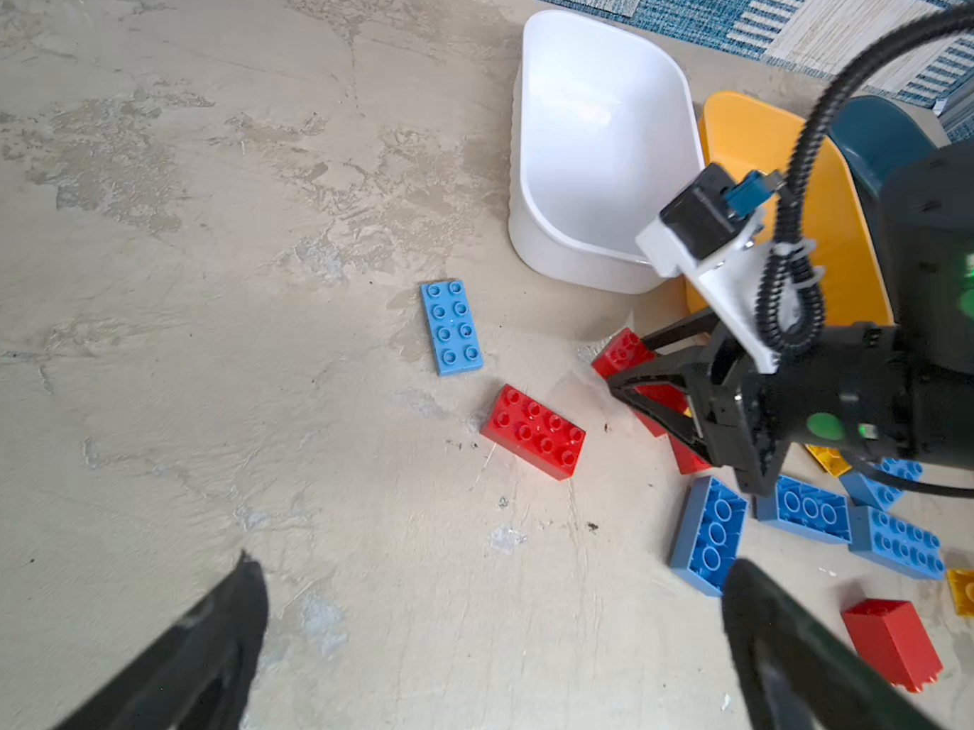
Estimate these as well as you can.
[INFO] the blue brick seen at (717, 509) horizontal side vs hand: Right.
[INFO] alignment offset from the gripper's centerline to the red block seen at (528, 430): Right 25 mm, then down 118 mm.
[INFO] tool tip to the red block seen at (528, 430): 219 mm.
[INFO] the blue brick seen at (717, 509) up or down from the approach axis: Down.
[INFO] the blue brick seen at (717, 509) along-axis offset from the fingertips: 174 mm.
